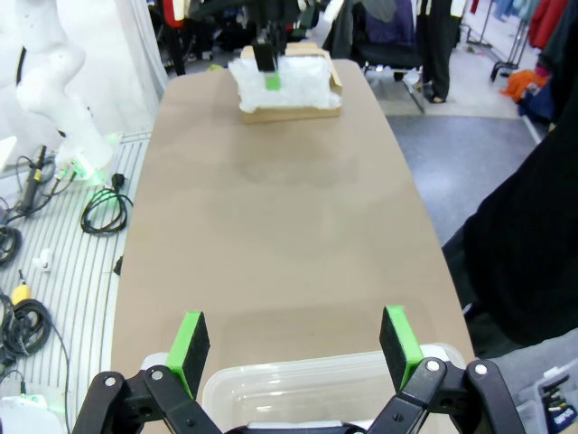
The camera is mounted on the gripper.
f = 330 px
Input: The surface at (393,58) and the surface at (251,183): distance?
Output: Approximately 187.5 cm.
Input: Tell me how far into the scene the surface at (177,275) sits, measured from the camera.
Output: Approximately 55.5 cm.
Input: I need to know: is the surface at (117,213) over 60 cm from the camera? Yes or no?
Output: Yes.
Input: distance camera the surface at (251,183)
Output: Approximately 66.6 cm.
